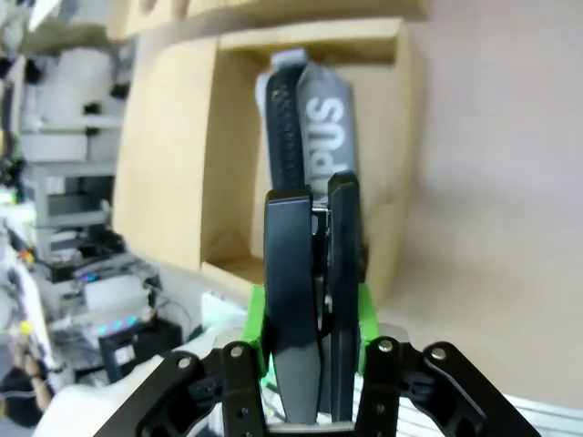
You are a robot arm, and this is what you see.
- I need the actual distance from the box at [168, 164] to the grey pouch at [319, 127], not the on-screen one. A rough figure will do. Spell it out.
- Seventeen centimetres.
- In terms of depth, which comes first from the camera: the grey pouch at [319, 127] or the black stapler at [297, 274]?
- The black stapler.
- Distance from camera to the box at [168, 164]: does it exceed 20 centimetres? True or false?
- True.
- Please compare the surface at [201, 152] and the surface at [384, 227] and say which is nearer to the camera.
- The surface at [384, 227].
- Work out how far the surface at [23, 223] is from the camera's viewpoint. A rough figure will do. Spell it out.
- One hundred thirty-three centimetres.
